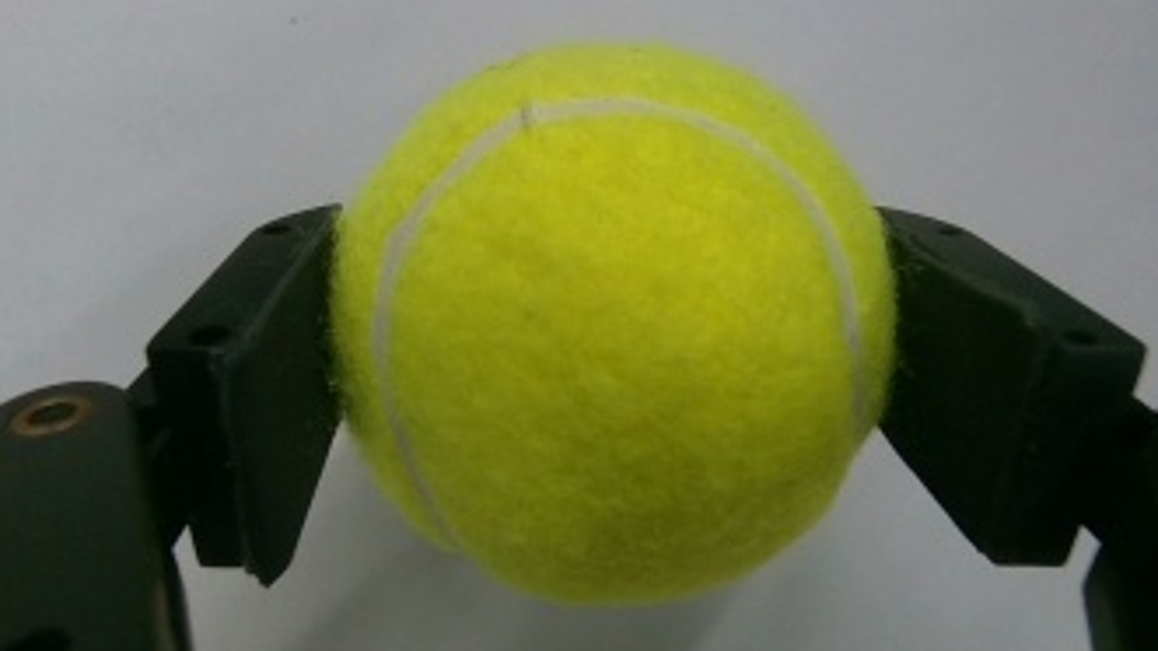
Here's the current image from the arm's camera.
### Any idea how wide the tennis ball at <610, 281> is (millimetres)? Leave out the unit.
68

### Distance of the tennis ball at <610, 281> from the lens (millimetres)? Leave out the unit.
78

